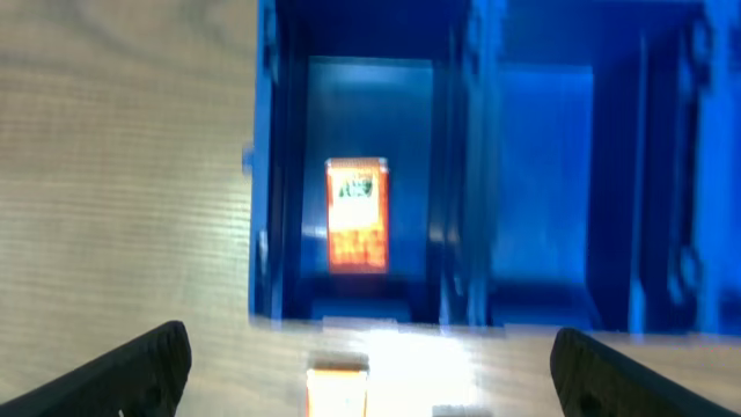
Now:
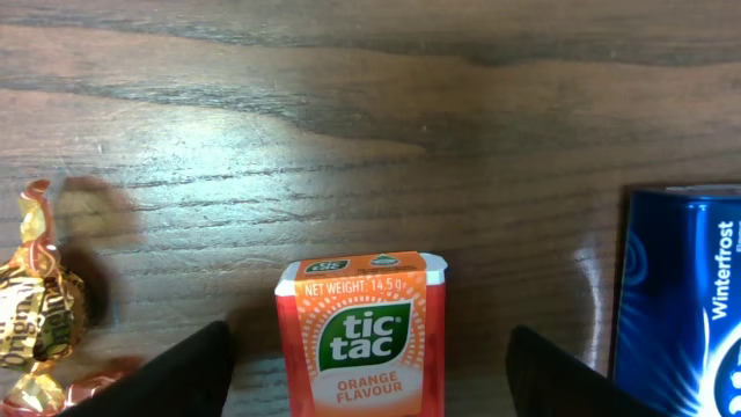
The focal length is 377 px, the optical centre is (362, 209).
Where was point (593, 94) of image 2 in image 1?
out of view
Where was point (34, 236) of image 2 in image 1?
out of view
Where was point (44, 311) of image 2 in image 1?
out of view
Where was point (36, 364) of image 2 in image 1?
out of view
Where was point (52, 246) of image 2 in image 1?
out of view
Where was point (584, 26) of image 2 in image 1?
out of view
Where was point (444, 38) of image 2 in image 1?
out of view
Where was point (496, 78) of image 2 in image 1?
out of view
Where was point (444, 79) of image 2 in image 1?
out of view
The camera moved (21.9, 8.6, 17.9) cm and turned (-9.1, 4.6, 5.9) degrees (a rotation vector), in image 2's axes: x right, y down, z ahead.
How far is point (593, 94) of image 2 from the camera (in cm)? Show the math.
In image 1: out of view, so can't triangulate
Depth by eye ≈ 9.9 cm
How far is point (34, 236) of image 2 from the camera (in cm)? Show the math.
In image 1: out of view, so can't triangulate
Depth by eye ≈ 8.2 cm
